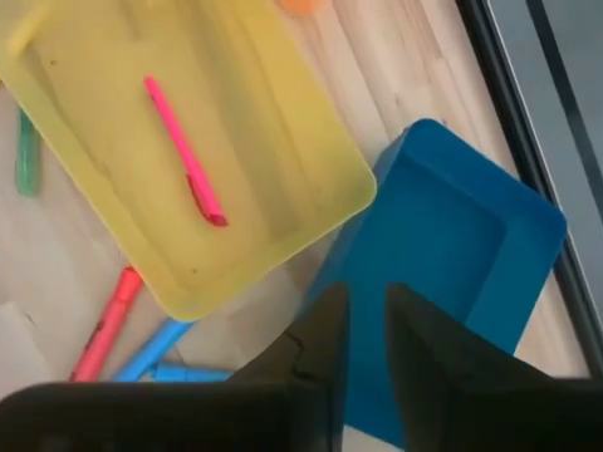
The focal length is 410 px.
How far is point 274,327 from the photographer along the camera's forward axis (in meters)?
0.373

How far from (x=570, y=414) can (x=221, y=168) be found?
0.349 meters

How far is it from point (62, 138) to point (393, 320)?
1.108 ft

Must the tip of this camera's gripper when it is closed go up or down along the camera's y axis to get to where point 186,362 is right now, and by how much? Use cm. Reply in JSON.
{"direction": "down", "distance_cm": 9.8}

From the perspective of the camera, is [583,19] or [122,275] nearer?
[122,275]

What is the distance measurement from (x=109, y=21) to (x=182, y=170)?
5.26 inches

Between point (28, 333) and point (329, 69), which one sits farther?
point (329, 69)

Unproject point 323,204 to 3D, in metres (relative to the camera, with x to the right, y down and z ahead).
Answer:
(0.021, -0.020, 0.380)

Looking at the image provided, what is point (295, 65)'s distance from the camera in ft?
1.118

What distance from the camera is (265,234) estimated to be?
1.218 feet

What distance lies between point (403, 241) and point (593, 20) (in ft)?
5.697

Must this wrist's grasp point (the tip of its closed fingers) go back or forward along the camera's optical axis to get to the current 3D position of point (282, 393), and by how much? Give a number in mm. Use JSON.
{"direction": "back", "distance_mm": 73}

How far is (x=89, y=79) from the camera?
0.343 metres

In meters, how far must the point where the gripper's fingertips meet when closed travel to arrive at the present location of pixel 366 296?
0.295

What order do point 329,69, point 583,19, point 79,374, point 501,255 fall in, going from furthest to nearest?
point 583,19 → point 501,255 → point 329,69 → point 79,374

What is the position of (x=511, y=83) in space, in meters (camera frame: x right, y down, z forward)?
(0.221, -0.149, 0.410)

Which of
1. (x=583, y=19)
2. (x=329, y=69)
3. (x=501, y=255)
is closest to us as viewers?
(x=329, y=69)

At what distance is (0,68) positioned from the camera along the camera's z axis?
284 millimetres

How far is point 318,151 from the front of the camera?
0.377 m

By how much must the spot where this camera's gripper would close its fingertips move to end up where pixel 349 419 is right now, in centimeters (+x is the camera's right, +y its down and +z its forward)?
(2.1, 13.8, 21.8)

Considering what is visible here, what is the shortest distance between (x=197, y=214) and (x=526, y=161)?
1.121 feet

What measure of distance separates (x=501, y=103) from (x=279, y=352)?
0.442m

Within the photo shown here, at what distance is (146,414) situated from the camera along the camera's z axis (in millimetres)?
36

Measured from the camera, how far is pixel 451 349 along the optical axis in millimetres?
66

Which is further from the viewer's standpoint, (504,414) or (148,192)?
(148,192)

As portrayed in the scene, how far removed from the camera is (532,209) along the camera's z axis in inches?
14.96

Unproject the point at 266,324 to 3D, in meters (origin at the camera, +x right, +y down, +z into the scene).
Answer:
(-0.030, 0.089, 0.371)
